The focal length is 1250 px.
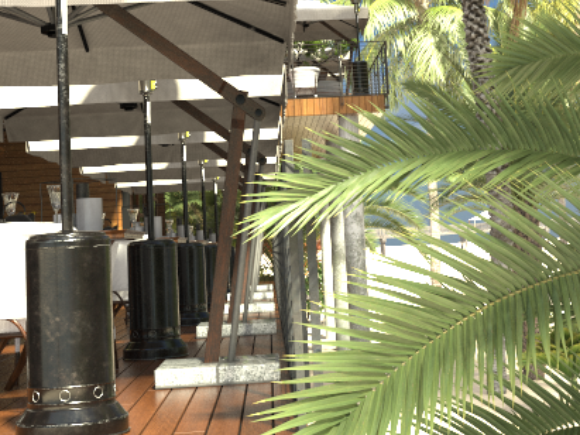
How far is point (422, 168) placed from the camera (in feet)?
13.4

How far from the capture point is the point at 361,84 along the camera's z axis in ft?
75.6

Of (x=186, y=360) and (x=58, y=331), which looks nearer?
(x=58, y=331)

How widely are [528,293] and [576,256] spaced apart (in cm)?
19

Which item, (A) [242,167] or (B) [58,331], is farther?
(A) [242,167]

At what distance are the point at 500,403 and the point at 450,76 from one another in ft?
118

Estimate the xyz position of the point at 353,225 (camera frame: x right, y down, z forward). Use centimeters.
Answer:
(117, 14, 2297)

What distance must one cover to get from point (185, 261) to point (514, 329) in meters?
8.59

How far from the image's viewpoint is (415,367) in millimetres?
2720

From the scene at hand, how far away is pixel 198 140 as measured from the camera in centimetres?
1192

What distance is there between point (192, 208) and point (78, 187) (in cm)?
3235

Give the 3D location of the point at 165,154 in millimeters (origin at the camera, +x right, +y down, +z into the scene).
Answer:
(-1399, -717, 14281)

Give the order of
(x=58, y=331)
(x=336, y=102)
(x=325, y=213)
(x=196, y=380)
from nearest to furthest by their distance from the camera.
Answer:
(x=325, y=213) < (x=58, y=331) < (x=196, y=380) < (x=336, y=102)

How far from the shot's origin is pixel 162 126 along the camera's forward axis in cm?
1092

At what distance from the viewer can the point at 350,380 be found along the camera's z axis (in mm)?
2680

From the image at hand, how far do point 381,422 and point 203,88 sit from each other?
6.14 m

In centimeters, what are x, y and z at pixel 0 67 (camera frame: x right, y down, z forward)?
(-172, -90, 754)

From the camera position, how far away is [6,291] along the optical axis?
520 centimetres

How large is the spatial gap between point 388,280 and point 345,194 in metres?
1.38

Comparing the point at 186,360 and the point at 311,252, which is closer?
the point at 311,252

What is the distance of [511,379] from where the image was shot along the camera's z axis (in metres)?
2.59

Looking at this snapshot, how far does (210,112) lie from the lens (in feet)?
35.9

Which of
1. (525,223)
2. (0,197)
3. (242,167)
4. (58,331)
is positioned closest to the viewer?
(525,223)
